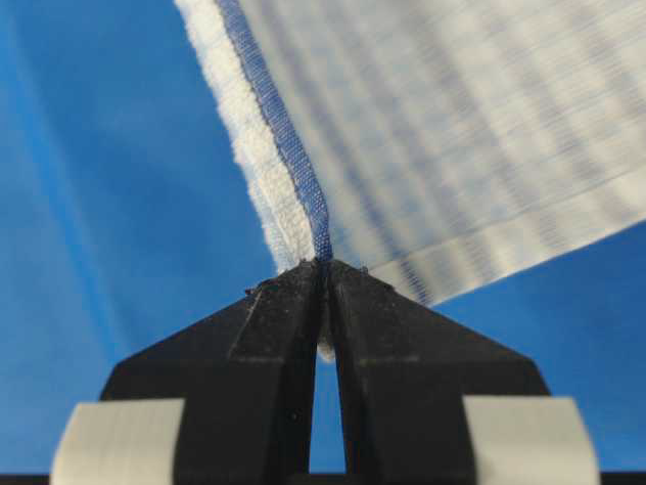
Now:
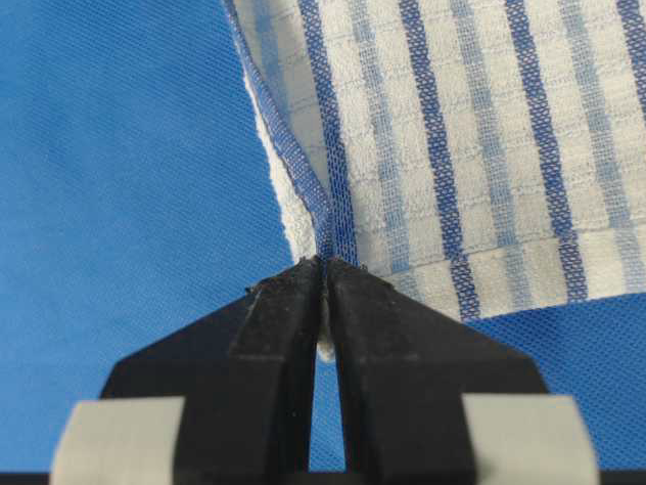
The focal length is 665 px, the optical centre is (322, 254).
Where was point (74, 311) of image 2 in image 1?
out of view
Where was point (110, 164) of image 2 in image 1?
out of view
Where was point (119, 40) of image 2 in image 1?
out of view
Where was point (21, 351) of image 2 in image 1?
out of view
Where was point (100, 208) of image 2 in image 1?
out of view
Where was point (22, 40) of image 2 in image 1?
out of view
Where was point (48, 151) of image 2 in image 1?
out of view
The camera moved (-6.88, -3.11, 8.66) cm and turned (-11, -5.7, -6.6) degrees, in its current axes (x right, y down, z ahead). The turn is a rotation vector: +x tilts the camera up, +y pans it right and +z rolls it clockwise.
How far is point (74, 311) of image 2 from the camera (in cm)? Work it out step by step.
In image 1: out of view, so can't triangulate
Estimated depth ≈ 23.2 cm
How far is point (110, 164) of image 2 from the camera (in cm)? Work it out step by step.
In image 1: out of view, so can't triangulate
Estimated depth ≈ 22.5 cm
